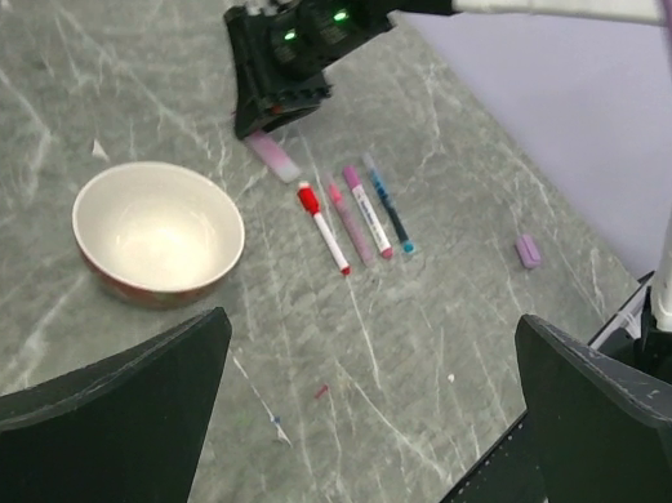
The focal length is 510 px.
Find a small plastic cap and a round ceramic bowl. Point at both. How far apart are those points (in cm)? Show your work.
Small plastic cap: at (529, 250), depth ~ 65.1 cm
Round ceramic bowl: at (159, 228), depth ~ 41.2 cm
Gap across the image ~ 36.8 cm
Depth gap = 65.1 - 41.2 = 23.9 cm
Total distance = sqrt(gap across the image**2 + depth gap**2) = sqrt(36.8**2 + 23.9**2) = 43.9 cm
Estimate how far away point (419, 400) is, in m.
0.46
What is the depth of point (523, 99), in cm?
85.1
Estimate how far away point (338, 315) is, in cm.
47.1
